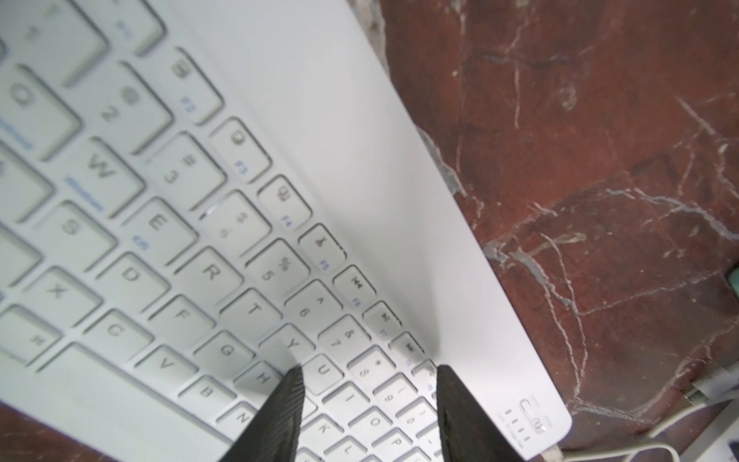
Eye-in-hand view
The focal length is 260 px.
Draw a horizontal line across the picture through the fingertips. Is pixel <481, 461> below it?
yes
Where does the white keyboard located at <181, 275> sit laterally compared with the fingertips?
left by 55 mm
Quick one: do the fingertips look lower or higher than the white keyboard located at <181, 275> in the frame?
lower
